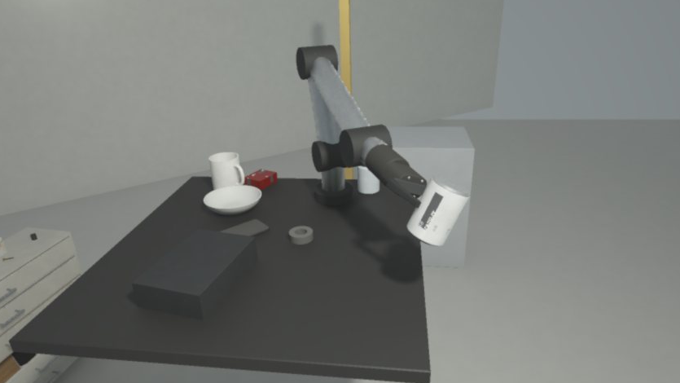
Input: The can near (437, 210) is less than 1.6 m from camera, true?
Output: yes
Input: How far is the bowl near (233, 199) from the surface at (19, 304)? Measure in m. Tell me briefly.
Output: Just about 1.16 m.
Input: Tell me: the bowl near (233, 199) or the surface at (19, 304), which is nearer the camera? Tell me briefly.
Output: The closer one is the bowl near (233, 199).
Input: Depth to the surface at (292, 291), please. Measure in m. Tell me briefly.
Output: About 0.94 m from the camera.
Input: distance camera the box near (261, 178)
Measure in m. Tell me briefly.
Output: The camera is 1.43 m from the box near (261, 178).
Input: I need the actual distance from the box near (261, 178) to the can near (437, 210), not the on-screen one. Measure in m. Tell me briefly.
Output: It comes to 0.78 m.
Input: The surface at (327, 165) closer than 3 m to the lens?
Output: yes
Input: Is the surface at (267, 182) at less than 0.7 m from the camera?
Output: no
